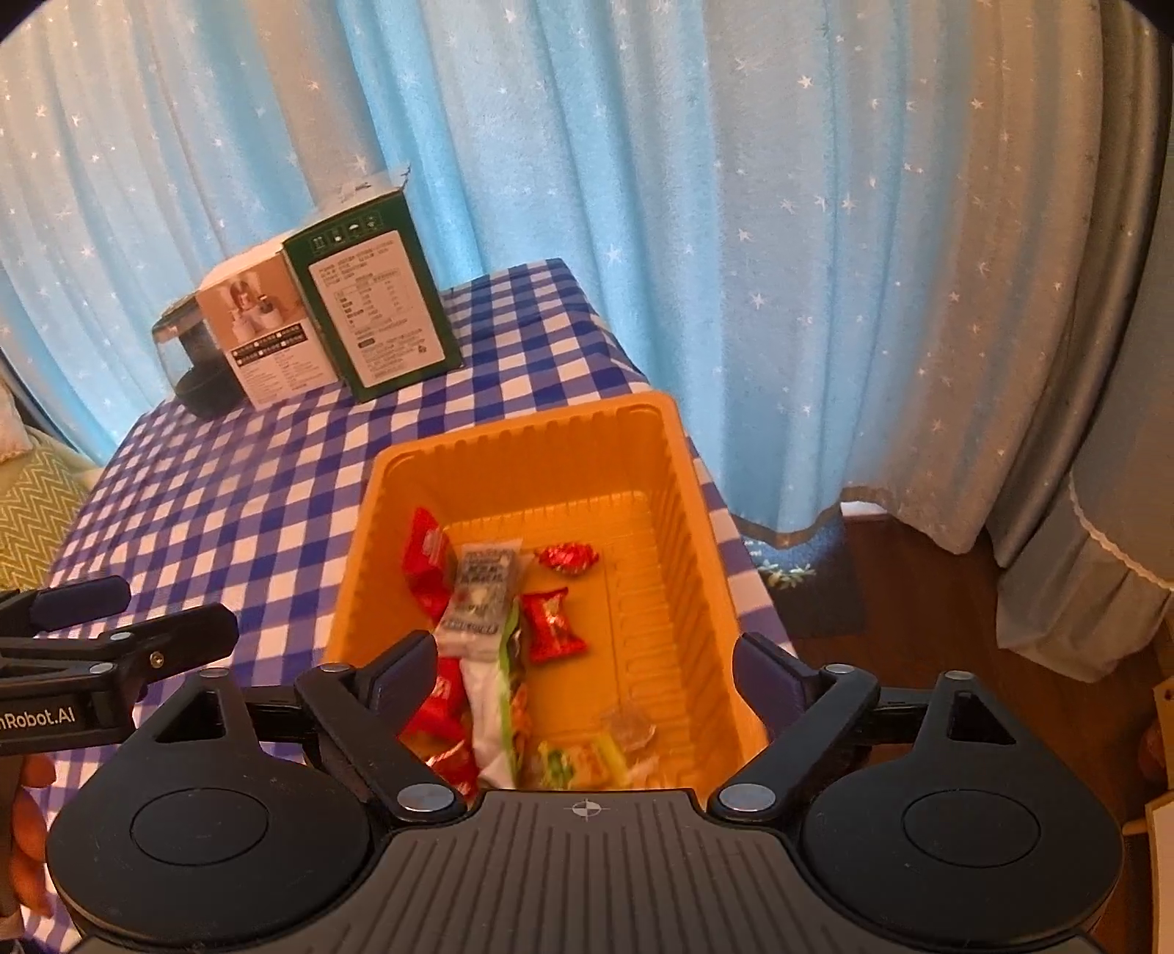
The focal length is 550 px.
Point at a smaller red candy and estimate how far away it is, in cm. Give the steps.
Pixel: (564, 558)
Endpoints: (538, 558), (598, 558)
Size in the image = 598 - 538 = 60 px
Actual size ≈ 3.8 cm
Depth = focal length * actual size / size in the image = 550 * 3.8 / 60 = 34.8 cm
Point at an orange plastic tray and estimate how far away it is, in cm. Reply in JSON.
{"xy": [605, 475], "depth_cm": 38.7}
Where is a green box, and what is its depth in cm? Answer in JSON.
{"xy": [356, 263], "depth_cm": 45.4}
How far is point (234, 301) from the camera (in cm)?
51.4
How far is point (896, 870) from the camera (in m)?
0.040
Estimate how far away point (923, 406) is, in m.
0.959
